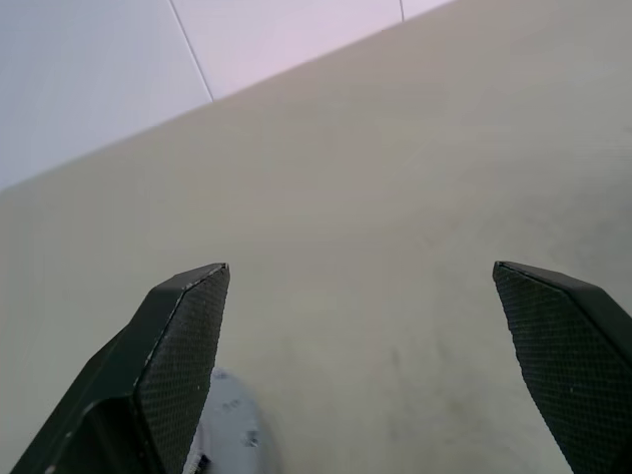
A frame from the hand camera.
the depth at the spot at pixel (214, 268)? Depth: 9.4 centimetres.
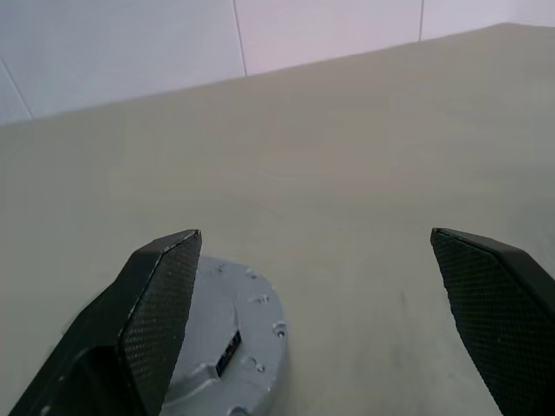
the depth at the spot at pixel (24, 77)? Depth: 55.0 centimetres.
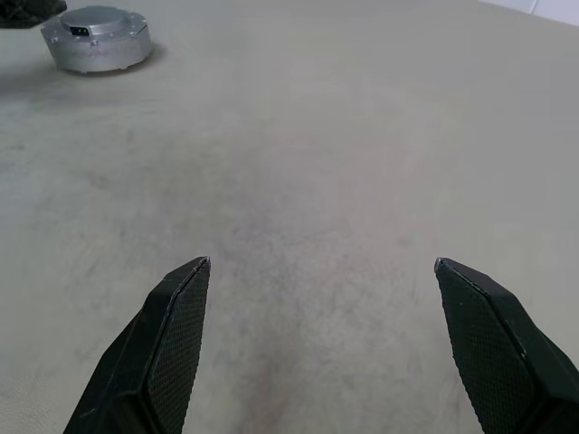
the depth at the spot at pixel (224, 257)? Depth: 18.2 centimetres.
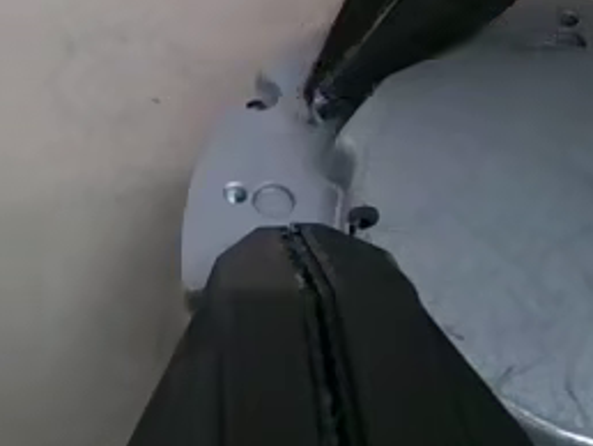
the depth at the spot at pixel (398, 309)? Depth: 8.2 centimetres.
